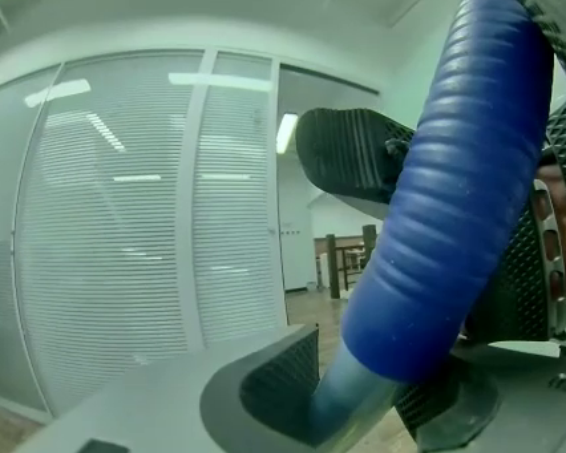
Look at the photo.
pixel (290, 71) depth from viewpoint (cm): 131.3
pixel (257, 145) distance from lens (cm): 117.7
pixel (156, 213) depth (from camera) (cm): 102.8
pixel (271, 169) range from camera (cm): 117.9
